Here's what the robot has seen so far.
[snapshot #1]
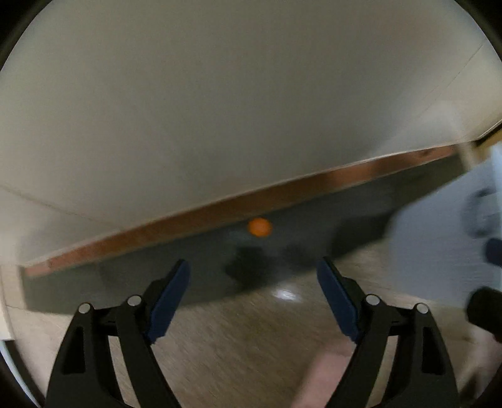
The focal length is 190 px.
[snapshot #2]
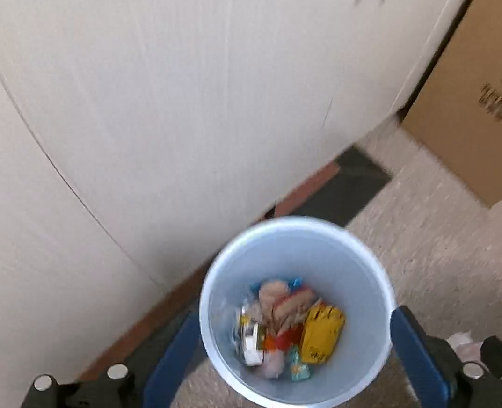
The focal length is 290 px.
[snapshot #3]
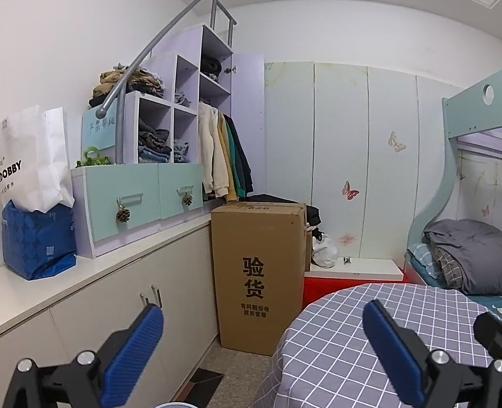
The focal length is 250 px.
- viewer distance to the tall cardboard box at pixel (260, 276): 1.196 m
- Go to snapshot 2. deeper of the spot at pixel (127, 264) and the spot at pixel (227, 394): The spot at pixel (227, 394)
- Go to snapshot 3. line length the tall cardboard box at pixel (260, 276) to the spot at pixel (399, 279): 0.946 m
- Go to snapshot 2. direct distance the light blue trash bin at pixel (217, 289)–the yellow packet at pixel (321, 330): 0.188 m
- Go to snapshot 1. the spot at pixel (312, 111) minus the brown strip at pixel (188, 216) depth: -0.143 m
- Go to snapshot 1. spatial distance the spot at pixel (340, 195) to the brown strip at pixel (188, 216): 0.235 m
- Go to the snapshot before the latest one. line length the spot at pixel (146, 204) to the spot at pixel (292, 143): 0.269 m
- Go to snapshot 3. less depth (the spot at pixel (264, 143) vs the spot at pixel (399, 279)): The spot at pixel (399, 279)
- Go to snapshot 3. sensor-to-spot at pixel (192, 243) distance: 1.114 m
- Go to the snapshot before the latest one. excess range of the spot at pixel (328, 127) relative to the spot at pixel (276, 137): 0.110 m
